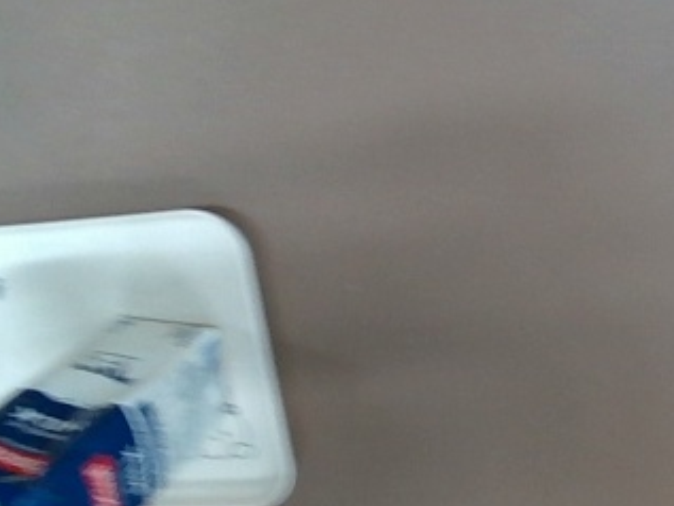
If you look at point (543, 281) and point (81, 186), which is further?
point (81, 186)

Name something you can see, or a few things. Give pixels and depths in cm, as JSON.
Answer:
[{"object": "tray", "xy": [52, 283], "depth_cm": 59.9}, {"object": "milk", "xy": [52, 485], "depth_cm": 41.9}]

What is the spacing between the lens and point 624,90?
46.0 cm

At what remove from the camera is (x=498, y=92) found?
0.482 meters

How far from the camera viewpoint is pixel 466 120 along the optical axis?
49.2 centimetres

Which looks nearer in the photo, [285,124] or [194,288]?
[285,124]

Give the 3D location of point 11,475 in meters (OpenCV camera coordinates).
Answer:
(-0.155, 0.108, 0.417)

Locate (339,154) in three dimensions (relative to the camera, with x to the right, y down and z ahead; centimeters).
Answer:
(0.3, -6.0, 52.1)

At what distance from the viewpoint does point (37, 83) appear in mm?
568

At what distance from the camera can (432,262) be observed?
0.522 metres

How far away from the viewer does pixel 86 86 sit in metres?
0.558

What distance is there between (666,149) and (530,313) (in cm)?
13.0

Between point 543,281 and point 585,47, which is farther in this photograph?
point 543,281

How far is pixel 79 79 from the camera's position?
0.559 metres

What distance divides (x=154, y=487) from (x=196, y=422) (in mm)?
61

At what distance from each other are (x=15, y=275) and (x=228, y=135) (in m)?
0.187

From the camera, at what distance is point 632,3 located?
447mm

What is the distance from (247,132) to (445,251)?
5.60 inches
